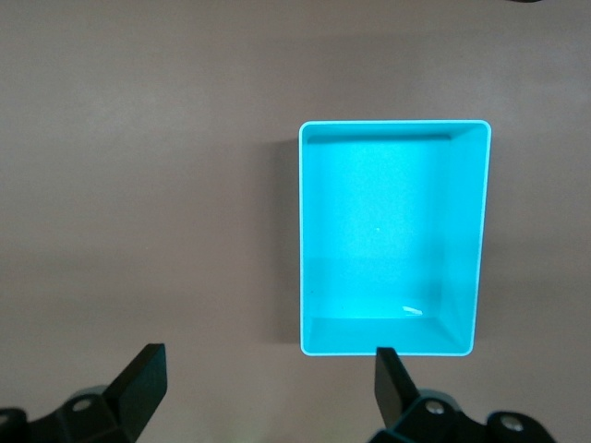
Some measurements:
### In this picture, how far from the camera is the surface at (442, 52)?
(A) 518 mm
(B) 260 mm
(A)

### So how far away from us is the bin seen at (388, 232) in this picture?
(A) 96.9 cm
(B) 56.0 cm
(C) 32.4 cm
(B)

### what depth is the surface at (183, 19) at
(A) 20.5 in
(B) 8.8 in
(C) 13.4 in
(A)

